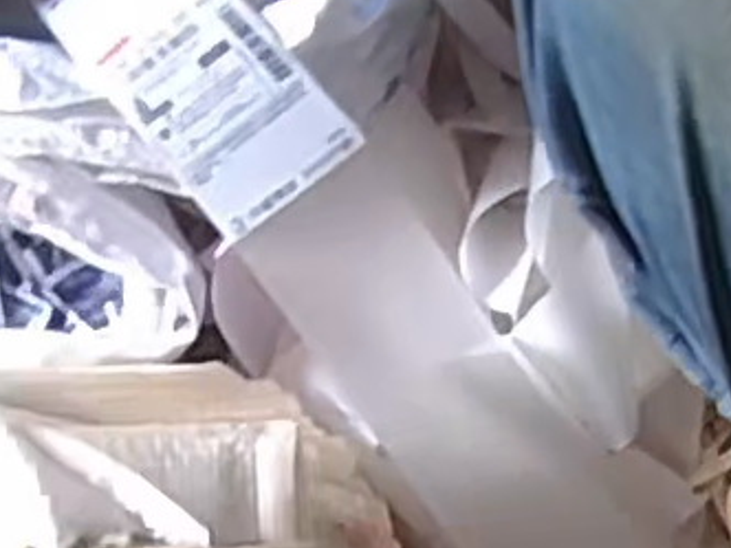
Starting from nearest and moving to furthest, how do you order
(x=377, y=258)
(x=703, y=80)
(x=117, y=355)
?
(x=703, y=80) → (x=377, y=258) → (x=117, y=355)

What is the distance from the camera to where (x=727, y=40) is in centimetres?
38.4

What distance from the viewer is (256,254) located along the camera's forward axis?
62.0 cm

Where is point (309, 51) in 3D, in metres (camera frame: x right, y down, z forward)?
(-0.026, -0.101, 0.636)

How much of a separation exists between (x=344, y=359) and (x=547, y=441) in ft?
0.35

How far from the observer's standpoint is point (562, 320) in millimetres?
672

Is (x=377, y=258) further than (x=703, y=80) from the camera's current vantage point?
Yes

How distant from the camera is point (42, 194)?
71.2cm

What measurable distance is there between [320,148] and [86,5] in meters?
0.16

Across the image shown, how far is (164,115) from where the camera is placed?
2.081 ft

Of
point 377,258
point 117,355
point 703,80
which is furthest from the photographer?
point 117,355

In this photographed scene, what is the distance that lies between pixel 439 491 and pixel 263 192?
172 millimetres

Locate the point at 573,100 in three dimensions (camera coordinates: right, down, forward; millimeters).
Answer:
(66, -55, 448)

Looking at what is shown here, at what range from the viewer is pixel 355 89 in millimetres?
661

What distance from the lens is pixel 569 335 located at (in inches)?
26.50

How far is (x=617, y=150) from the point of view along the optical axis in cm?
43.6

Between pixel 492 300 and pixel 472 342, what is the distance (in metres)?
0.03

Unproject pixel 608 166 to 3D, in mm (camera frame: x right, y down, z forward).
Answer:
(77, -34, 446)

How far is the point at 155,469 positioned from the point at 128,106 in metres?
0.17

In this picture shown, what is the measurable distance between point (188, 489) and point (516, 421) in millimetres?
157

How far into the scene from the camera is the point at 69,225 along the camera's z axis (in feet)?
2.33

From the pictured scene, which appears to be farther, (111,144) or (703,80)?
(111,144)
